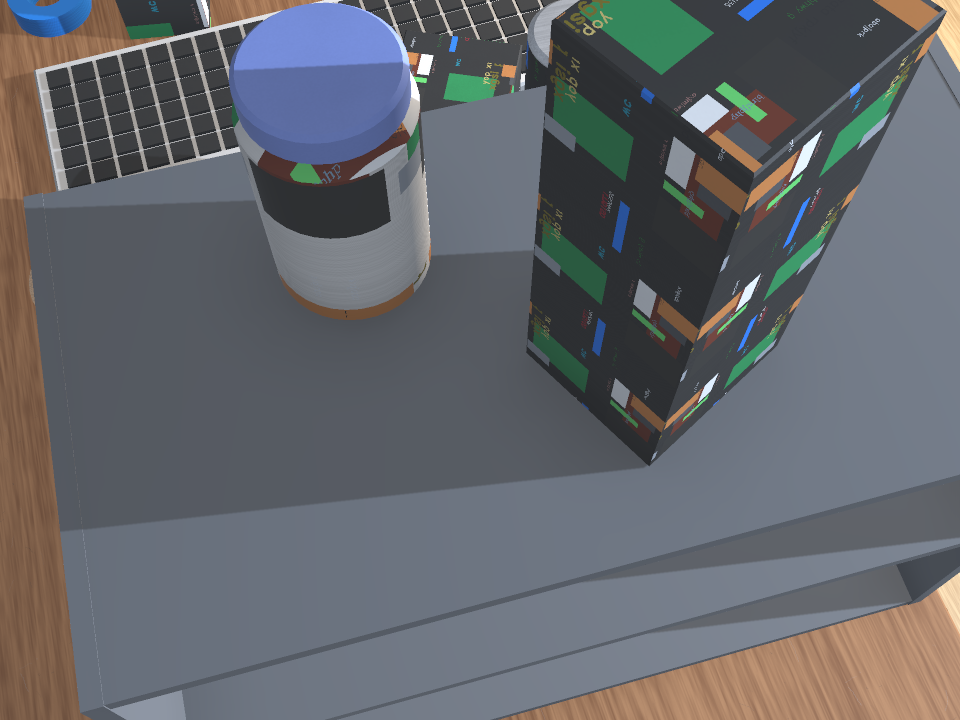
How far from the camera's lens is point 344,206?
0.39 metres

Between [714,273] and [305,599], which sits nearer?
[714,273]

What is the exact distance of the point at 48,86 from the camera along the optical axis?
2.789 feet

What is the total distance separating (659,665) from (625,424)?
0.954ft

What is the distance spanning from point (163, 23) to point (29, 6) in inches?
4.17

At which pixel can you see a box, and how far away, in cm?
(699,187), 28.7 cm

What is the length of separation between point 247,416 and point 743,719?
1.234 ft

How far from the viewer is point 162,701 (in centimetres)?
48.6

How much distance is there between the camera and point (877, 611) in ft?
2.25

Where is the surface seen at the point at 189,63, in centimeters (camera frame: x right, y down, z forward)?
(-22.0, -22.5, 86.0)

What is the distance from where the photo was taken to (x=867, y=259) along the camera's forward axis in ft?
1.57

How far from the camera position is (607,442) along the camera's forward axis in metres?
0.44

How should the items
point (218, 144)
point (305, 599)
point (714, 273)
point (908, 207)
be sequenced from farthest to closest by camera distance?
point (218, 144) → point (908, 207) → point (305, 599) → point (714, 273)

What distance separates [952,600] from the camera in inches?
53.74

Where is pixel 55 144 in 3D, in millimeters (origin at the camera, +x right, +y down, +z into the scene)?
(-311, -158, 830)

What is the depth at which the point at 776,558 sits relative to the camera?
1.830 feet

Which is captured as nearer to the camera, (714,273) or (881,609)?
(714,273)

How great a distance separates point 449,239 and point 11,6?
578 mm
